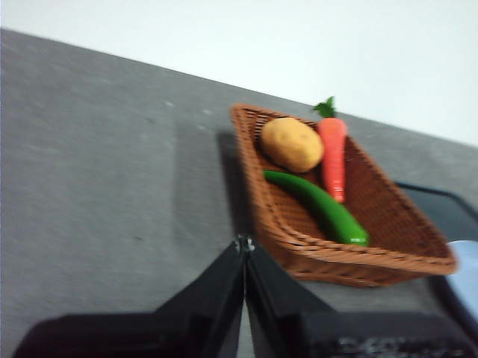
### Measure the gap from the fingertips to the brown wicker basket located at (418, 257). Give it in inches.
roughly 8.6 inches

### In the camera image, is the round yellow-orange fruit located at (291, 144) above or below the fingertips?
above

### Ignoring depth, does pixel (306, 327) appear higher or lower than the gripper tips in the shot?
lower

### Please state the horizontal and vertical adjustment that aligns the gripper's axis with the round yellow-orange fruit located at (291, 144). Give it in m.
0.060 metres to the right / 0.037 metres down

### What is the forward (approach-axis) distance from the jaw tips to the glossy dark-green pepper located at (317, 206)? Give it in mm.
roughly 221 millimetres

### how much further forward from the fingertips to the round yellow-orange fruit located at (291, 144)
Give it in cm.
roughly 30.6 centimetres

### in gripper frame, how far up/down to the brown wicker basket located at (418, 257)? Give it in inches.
3.6 inches down

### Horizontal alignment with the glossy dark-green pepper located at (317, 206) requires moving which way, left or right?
right

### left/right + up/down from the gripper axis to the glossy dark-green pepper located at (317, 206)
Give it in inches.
3.1 inches to the right / 3.4 inches down

